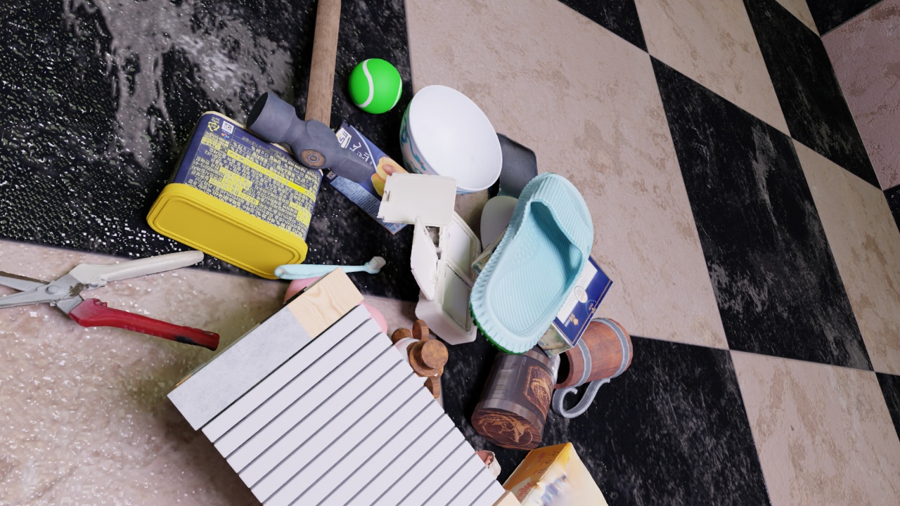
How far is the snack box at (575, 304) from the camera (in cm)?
76.8
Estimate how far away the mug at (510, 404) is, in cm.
75.3
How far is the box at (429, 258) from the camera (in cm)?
71.4
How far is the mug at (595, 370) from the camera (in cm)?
83.9
